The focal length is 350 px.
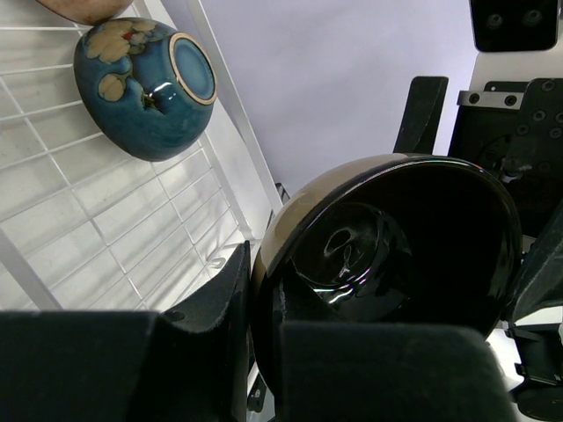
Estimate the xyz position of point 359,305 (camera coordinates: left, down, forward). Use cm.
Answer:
(-4.1, 4.8, 17.8)

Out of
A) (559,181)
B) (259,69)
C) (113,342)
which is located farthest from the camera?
(259,69)

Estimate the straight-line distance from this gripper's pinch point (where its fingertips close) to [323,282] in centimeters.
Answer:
4.6

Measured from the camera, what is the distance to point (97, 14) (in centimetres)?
26.7

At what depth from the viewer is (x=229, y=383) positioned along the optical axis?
3.15 inches

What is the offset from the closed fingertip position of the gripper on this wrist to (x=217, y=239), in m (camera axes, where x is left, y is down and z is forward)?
(0.077, 0.017, 0.310)

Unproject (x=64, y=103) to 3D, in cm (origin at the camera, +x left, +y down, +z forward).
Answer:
(18.7, -9.6, 29.6)

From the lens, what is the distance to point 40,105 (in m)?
0.28

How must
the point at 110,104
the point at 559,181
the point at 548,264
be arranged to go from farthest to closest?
the point at 110,104 → the point at 559,181 → the point at 548,264

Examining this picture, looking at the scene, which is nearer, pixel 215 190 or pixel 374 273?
pixel 374 273

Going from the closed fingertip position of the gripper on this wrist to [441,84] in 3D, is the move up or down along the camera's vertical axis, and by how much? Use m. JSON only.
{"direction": "up", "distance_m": 0.095}

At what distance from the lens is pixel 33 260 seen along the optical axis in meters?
0.25

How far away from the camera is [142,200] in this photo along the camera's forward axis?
1.164 ft

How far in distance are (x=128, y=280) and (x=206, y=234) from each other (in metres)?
0.13

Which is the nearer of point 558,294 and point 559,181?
point 558,294

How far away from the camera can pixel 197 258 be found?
1.362ft

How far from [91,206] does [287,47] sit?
1.177ft

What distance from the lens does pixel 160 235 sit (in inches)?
14.49

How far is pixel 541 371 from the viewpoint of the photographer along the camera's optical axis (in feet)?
1.29

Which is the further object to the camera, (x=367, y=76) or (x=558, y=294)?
(x=367, y=76)

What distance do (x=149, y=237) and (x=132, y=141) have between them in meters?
0.12

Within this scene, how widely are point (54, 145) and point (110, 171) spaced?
0.05m

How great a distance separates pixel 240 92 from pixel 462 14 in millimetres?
329

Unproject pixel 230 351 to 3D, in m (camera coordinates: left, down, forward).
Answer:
(0.012, 0.033, 0.083)

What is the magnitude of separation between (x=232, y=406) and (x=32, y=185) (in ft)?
0.83

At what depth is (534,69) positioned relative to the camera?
0.19 meters

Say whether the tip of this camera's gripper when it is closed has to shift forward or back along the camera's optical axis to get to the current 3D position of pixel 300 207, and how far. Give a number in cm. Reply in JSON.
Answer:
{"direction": "back", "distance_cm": 3.0}
